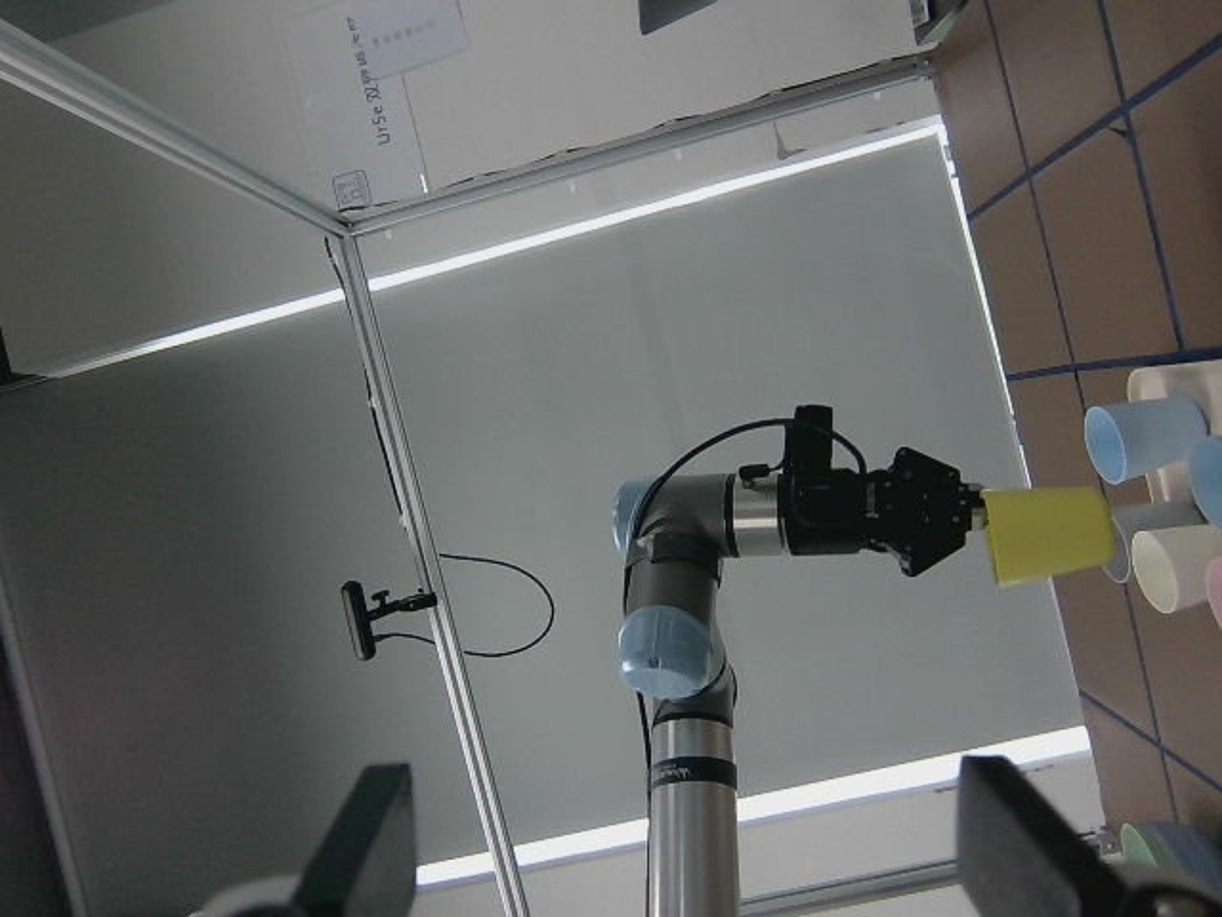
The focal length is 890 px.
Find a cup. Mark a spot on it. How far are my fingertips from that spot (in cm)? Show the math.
Where the fingertips would meet: at (680, 778), depth ~ 16.0 cm
Cup: at (1135, 438), depth ~ 81.5 cm
Forward = object depth - fingertip depth = 81.5 - 16.0 = 65.5 cm
Right of the fingertips ~ 46.7 cm
Down from the fingertips ~ -7.6 cm
Straight-line distance = sqrt(forward**2 + right**2 + down**2) = sqrt(65.5**2 + 46.7**2 + (-7.6)**2) = 80.8 cm
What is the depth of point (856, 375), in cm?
249.4
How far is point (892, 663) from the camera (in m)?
2.503
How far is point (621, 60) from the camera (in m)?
2.483
